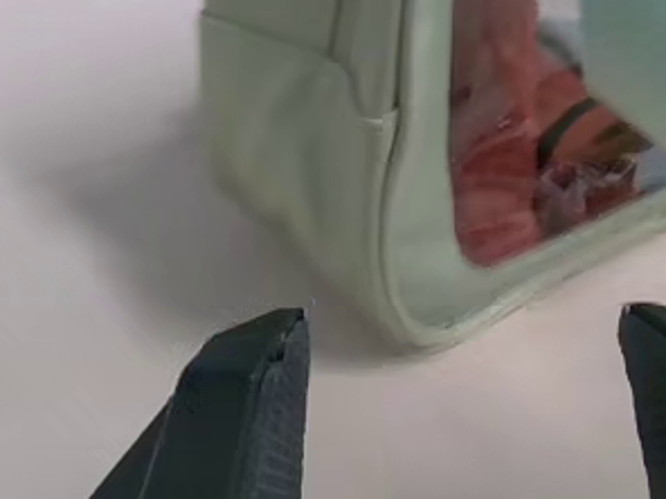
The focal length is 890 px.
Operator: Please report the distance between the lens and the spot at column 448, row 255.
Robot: 226 millimeters
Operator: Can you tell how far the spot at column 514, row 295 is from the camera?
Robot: 250 millimeters
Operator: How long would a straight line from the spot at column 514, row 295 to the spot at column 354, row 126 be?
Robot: 79 millimeters
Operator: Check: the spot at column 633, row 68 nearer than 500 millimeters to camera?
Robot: Yes
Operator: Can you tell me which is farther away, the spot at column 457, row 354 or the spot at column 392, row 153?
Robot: The spot at column 457, row 354
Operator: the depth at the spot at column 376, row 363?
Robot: 238 millimeters
